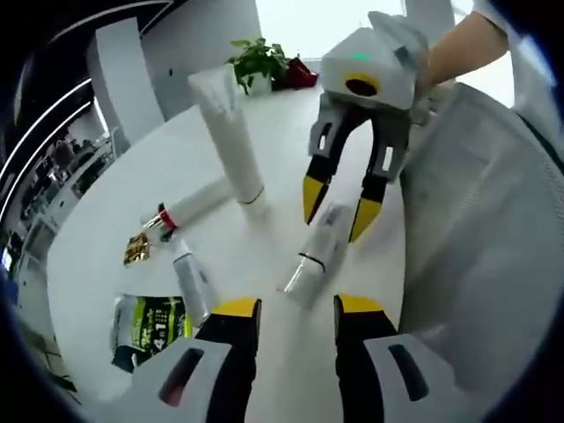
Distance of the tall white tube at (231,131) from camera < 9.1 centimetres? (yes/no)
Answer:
No.
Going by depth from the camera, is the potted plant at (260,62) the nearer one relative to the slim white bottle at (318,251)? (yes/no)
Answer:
No.
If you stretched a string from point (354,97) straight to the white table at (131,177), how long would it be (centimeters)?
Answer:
63.8 centimetres.
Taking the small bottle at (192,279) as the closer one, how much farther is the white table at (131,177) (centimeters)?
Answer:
27.7 centimetres.
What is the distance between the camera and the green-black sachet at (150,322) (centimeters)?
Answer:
15.3 centimetres.
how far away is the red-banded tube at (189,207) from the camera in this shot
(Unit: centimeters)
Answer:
25.0 centimetres.
